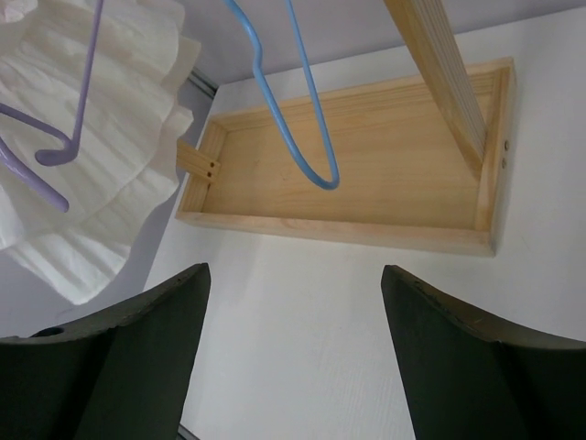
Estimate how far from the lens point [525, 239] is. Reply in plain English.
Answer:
In this image, the depth of point [525, 239] is roughly 13.9 inches.
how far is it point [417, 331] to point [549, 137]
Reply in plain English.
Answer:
From point [417, 331] to point [549, 137] it is 14.6 inches.
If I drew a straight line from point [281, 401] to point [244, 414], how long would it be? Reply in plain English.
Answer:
The actual distance between point [281, 401] and point [244, 414] is close to 2.3 inches.
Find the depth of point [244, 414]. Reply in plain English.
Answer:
The distance from the camera to point [244, 414] comes out to 18.2 inches.
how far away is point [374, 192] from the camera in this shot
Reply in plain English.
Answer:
The picture puts point [374, 192] at a depth of 17.8 inches.
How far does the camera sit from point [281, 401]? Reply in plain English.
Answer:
Point [281, 401] has a depth from the camera of 17.4 inches.
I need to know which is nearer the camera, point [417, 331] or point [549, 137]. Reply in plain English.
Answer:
Of point [417, 331] and point [549, 137], the lower depth value goes to point [417, 331].
